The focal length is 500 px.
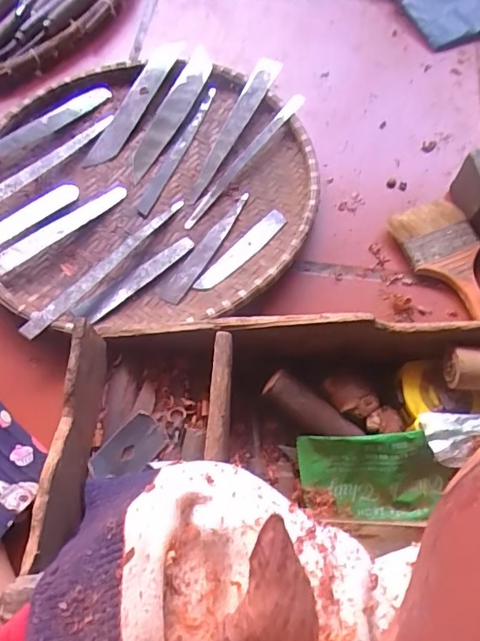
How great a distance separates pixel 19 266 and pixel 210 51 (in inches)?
13.16

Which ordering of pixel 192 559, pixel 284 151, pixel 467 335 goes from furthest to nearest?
pixel 284 151 → pixel 467 335 → pixel 192 559

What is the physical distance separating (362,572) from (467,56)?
572 mm

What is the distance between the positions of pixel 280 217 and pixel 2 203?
0.27m

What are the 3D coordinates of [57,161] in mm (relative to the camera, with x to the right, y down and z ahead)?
(-188, -163, 514)

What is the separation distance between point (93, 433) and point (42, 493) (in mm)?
74

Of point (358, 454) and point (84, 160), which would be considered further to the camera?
point (84, 160)

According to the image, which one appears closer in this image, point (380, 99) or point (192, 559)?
point (192, 559)

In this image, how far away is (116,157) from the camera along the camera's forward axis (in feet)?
1.71

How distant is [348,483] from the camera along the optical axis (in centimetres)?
34.8

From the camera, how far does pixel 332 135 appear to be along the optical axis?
1.757 feet

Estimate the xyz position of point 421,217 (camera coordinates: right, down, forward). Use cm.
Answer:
(17.0, -9.6, 46.8)

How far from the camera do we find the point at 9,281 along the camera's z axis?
1.518 feet

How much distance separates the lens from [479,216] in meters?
0.46

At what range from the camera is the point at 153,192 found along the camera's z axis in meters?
0.51

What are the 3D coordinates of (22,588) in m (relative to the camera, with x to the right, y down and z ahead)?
(-0.110, 0.136, 0.254)

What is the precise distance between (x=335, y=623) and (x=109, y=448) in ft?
0.66

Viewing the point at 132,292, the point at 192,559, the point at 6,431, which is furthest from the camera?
the point at 132,292

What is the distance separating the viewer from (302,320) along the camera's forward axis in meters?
0.34

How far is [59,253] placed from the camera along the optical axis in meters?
0.48

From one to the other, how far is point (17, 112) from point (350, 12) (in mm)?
399

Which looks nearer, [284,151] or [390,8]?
[284,151]

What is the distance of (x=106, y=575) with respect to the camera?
0.23 metres
